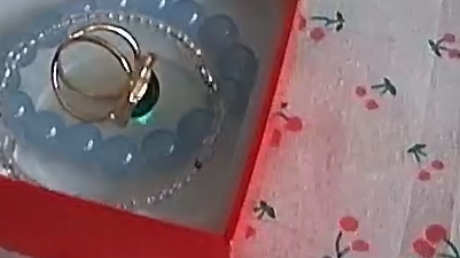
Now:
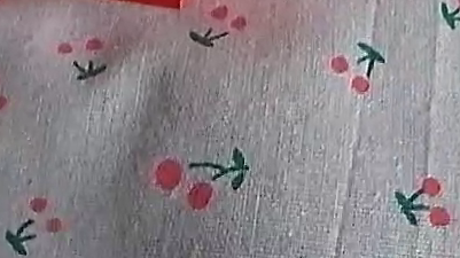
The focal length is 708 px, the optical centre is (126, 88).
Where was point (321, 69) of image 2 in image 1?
out of view
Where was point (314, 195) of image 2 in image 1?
out of view
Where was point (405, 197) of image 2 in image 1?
out of view
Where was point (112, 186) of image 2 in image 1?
out of view
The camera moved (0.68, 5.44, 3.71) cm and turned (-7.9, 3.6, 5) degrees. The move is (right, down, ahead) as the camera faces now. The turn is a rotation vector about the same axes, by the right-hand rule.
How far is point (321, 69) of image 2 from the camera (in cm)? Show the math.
In image 1: out of view, so can't triangulate
Depth ≈ 15.0 cm
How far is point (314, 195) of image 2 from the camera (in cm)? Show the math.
In image 1: out of view, so can't triangulate
Depth ≈ 13.9 cm
